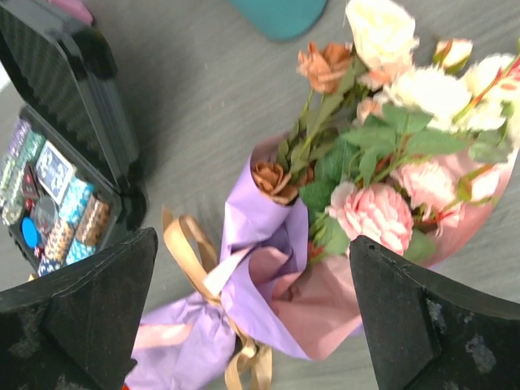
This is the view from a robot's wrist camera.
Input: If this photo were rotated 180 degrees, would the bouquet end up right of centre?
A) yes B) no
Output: B)
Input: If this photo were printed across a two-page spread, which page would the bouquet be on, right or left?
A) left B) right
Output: B)
